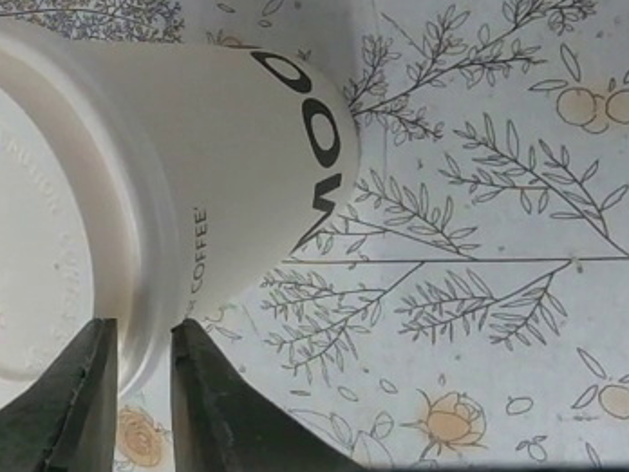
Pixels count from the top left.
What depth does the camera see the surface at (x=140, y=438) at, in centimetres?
32.8 cm
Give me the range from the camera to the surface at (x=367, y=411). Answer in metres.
0.264 m
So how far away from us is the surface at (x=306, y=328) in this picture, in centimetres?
26.8 cm
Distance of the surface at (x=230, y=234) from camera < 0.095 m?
nope
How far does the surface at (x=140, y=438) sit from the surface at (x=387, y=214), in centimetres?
15.9 cm
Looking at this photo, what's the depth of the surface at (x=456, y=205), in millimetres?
231 mm
